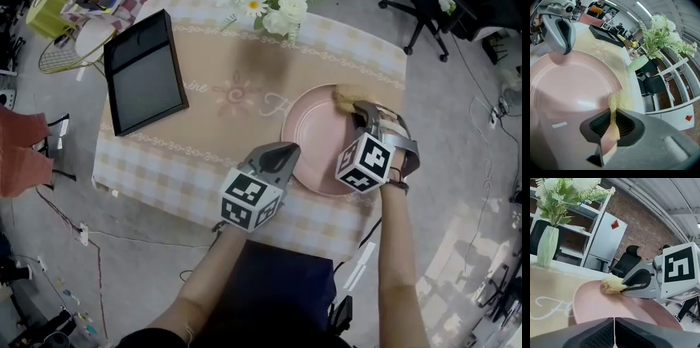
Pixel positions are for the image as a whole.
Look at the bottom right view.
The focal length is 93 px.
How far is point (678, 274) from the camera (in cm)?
12.5
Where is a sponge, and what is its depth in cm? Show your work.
Pixel: (611, 283)
Edge pixels: (602, 284), (624, 284)
Span in the image = 624 - 602 = 22 px
Real span ≈ 5.9 cm
Depth = focal length × real span / span in the image = 93 × 5.9 / 22 = 24.9 cm
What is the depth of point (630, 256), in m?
1.661
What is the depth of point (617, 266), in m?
1.710
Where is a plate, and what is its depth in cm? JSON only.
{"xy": [594, 303], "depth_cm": 19.4}
